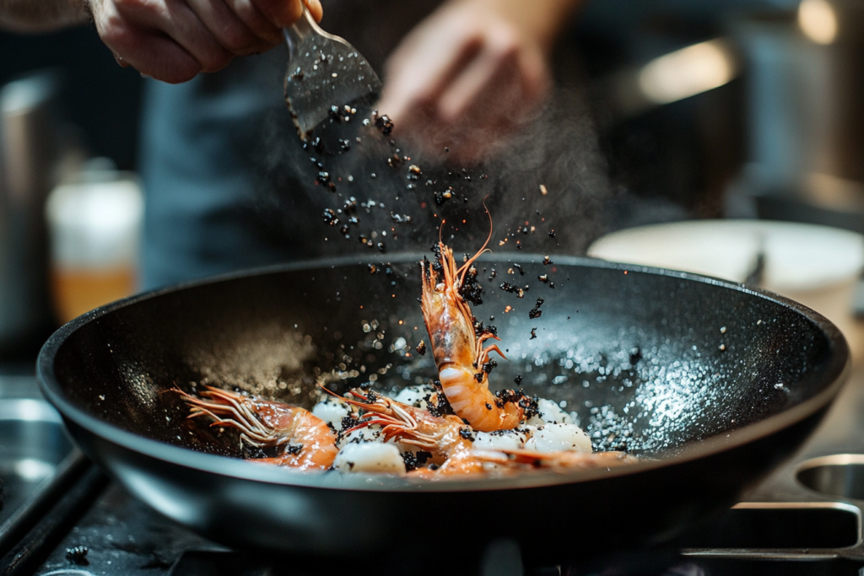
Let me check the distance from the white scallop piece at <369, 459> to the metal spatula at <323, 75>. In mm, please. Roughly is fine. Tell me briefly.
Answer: About 171 millimetres.
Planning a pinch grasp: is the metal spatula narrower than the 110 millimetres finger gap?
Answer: Yes.
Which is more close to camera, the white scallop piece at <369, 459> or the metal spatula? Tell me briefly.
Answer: the white scallop piece
